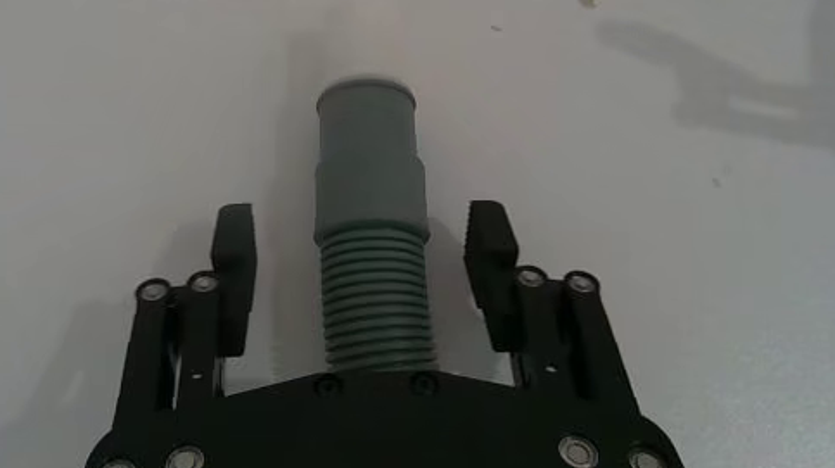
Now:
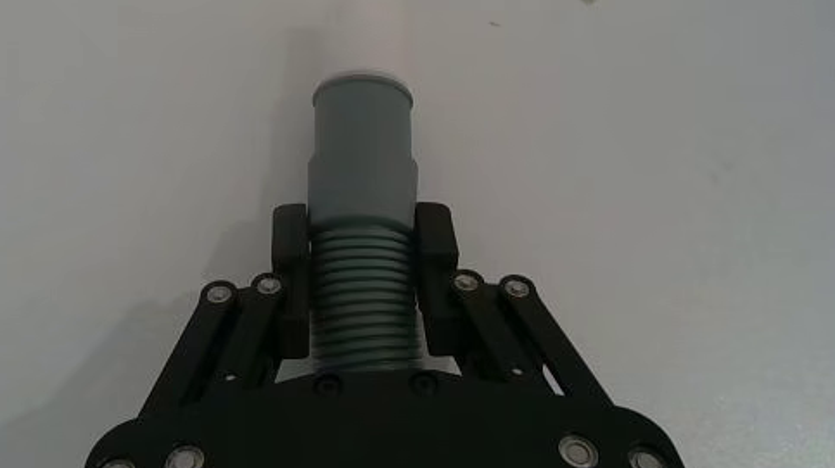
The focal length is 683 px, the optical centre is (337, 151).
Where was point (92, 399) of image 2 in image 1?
[96, 400]
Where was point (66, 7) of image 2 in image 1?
[73, 13]
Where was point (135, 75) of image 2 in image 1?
[140, 79]
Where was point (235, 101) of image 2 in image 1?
[239, 104]
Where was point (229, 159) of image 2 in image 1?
[232, 162]
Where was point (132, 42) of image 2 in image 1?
[137, 46]
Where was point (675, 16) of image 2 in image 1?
[677, 20]
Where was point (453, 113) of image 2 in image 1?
[455, 116]
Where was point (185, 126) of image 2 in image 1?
[190, 130]
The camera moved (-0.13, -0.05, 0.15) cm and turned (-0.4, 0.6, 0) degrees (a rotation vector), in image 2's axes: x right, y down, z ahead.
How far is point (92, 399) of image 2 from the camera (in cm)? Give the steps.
In image 1: (96, 400)
Lens distortion: small
Corrected for the turn = (96, 400) rotated by (0.4, -0.6, 0) degrees = (89, 396)
Parallax in x = 89 − 92 = -3 px, too small to triangulate
Depth by eye ≈ 15.8 cm
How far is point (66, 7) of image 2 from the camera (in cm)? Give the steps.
In image 1: (73, 13)
Lens distortion: small
Corrected for the turn = (73, 13) rotated by (0.4, -0.6, 0) degrees = (64, 7)
Parallax in x = 64 − 66 = -2 px, too small to triangulate
Depth by eye ≈ 21.1 cm
